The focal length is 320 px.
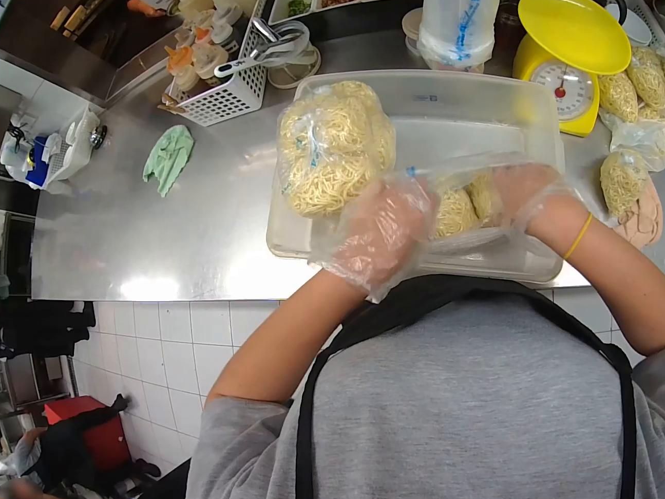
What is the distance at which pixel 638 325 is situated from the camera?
17.0 centimetres

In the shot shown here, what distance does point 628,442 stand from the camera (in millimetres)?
86

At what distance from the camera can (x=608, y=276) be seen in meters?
0.19

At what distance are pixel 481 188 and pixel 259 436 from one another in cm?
35.8

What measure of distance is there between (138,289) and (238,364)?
78.42 inches

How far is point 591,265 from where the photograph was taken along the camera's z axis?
0.653 ft

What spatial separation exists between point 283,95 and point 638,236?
666mm

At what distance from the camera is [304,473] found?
14.2 centimetres

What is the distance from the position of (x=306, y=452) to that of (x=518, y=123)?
0.49 metres

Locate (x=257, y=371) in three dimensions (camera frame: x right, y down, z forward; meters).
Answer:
(-0.077, 0.115, 0.287)

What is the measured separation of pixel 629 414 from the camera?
0.323 ft

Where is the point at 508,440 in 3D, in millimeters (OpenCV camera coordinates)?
(89, 101, 126)

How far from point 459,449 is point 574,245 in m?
0.19

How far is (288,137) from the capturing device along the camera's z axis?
0.34 m

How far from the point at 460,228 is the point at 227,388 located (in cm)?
32.0

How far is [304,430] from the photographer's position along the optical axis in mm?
164

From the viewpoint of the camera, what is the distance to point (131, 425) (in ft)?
6.12

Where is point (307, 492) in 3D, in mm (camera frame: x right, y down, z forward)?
(-20, 128, 133)
